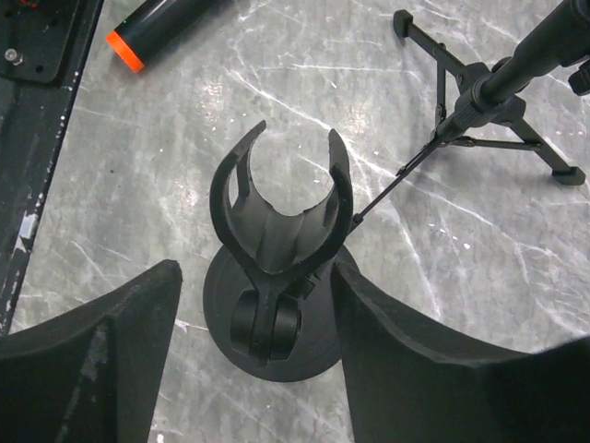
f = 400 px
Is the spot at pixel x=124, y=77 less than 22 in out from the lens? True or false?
true
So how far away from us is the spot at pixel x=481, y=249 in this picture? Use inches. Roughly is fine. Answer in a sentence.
The spot at pixel x=481, y=249 is at a depth of 12 in.
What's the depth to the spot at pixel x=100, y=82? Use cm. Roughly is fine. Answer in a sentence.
The range from the camera to the spot at pixel x=100, y=82 is 31 cm.
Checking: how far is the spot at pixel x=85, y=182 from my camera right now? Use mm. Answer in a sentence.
The estimated depth of the spot at pixel x=85, y=182 from the camera is 303 mm.
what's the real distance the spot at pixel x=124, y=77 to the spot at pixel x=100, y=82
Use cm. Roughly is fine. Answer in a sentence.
Going straight from the spot at pixel x=124, y=77 to the spot at pixel x=100, y=82 covers 2 cm.
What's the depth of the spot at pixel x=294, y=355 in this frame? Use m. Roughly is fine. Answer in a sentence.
Looking through the camera, the spot at pixel x=294, y=355 is about 0.27 m away.
